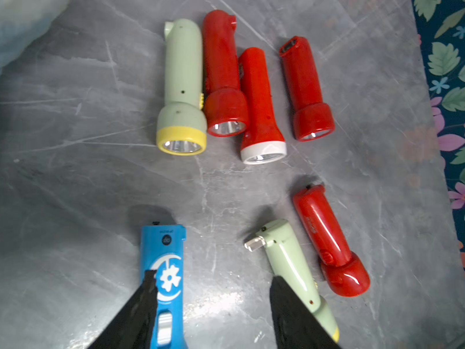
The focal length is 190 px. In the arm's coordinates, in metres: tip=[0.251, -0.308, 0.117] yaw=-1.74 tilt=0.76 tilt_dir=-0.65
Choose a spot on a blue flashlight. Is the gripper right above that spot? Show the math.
Blue flashlight: at (162, 244)
Where the gripper would land: (183, 258)
Error right in the image ~ -0.017 m
Error up in the image ~ 0.011 m
Image right, in the arm's axes = (cos(yaw), sin(yaw)) = (cos(-1.74), sin(-1.74)) = (-0.168, -0.986)
Image up, in the arm's axes = (-sin(yaw), cos(yaw)) = (0.986, -0.168)
Move = error right * image right + error up * image up = -0.017 * (-0.168, -0.986) + 0.011 * (0.986, -0.168) = (0.014, 0.015) m
New position = tip + move = (0.251, -0.308) + (0.014, 0.015) = (0.265, -0.293) m
Distance to move = sqrt(0.014**2 + 0.015**2) = 0.021 m
Lined up (within 0.02 m)? 0.021 >= 0.02, so no
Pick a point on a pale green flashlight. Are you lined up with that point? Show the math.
Pale green flashlight: at (181, 119)
Where the gripper would land: (183, 258)
Error right in the image ~ -0.008 m
Error up in the image ~ 0.105 m
Image right, in the arm's axes = (cos(yaw), sin(yaw)) = (cos(-1.74), sin(-1.74)) = (-0.168, -0.986)
Image up, in the arm's axes = (-sin(yaw), cos(yaw)) = (0.986, -0.168)
Move = error right * image right + error up * image up = -0.008 * (-0.168, -0.986) + 0.105 * (0.986, -0.168) = (0.105, -0.010) m
New position = tip + move = (0.251, -0.308) + (0.105, -0.010) = (0.356, -0.318) m
Distance to move = sqrt(0.105**2 + (-0.010)**2) = 0.105 m
Lined up (within 0.02 m)? 0.105 >= 0.02, so no
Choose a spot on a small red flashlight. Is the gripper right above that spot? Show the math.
Small red flashlight: at (262, 147)
Where the gripper would land: (183, 258)
Error right in the image ~ 0.074 m
Error up in the image ~ 0.093 m
Image right, in the arm's axes = (cos(yaw), sin(yaw)) = (cos(-1.74), sin(-1.74)) = (-0.168, -0.986)
Image up, in the arm's axes = (-sin(yaw), cos(yaw)) = (0.986, -0.168)
Move = error right * image right + error up * image up = 0.074 * (-0.168, -0.986) + 0.093 * (0.986, -0.168) = (0.079, -0.089) m
New position = tip + move = (0.251, -0.308) + (0.079, -0.089) = (0.330, -0.397) m
Distance to move = sqrt(0.079**2 + (-0.089)**2) = 0.119 m
Lined up (within 0.02 m)? 0.119 >= 0.02, so no
